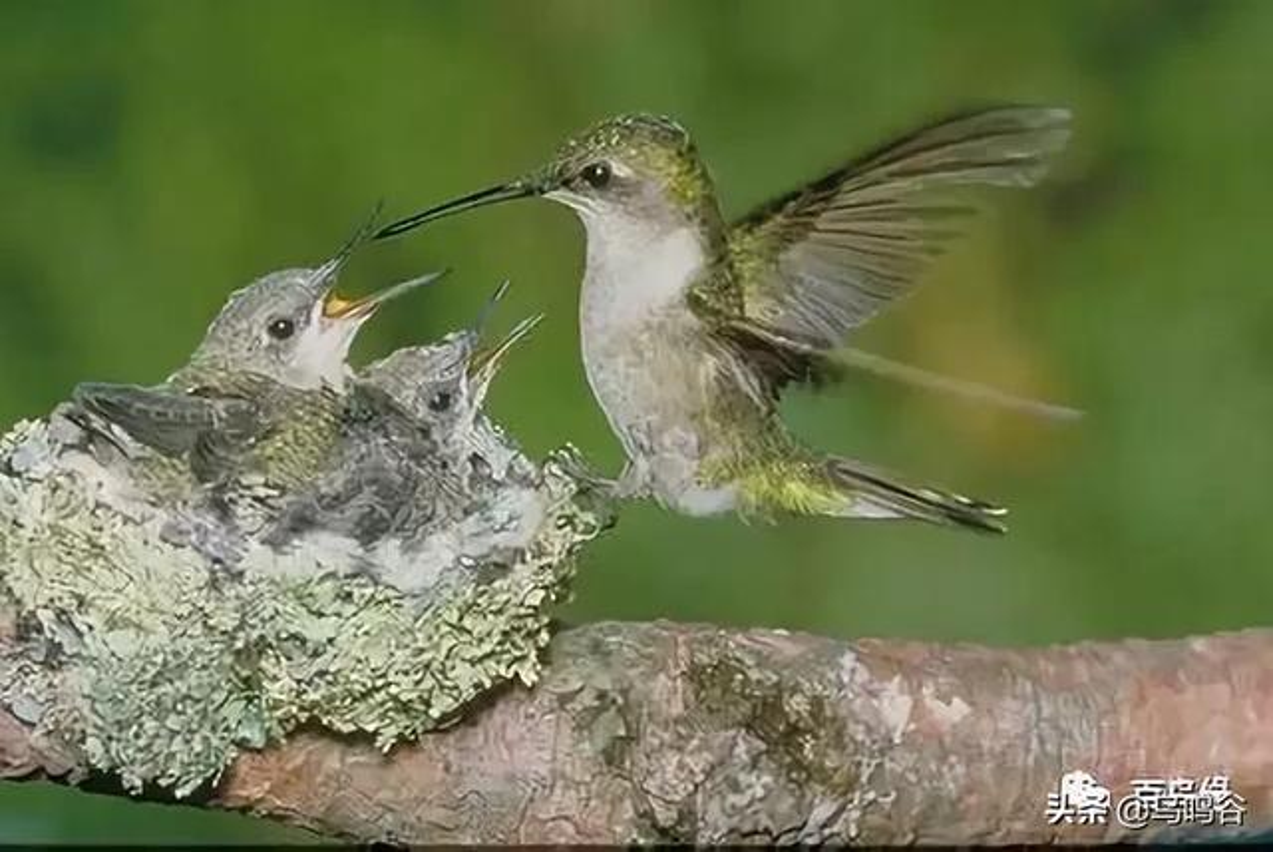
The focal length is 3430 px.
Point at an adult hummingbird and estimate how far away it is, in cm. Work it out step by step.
Position in the image: (758, 297)
Endpoints: (585, 369), (1069, 130)
Span in pixels = √((1069 - 585)² + (369 - 130)²) = 540 px
Physical span ≈ 5.6 cm
Distance from the camera = focal length · physical span / span in pixels = 3430 · 5.6 / 540 = 35.6 cm
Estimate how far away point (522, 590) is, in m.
0.346
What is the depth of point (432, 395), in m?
0.368
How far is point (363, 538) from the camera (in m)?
0.349
